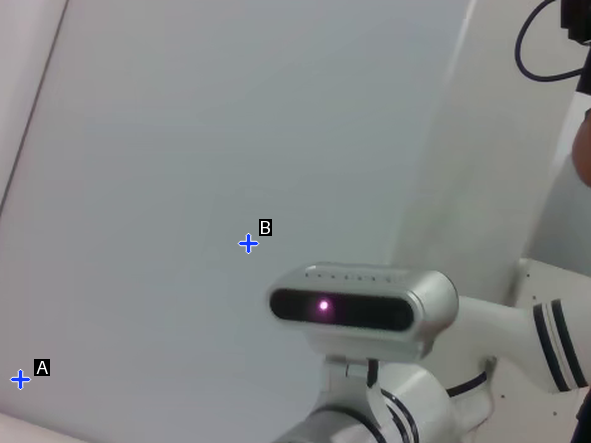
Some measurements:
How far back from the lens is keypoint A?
75.5 cm
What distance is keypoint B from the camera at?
74.1 cm
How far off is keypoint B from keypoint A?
25.8 cm
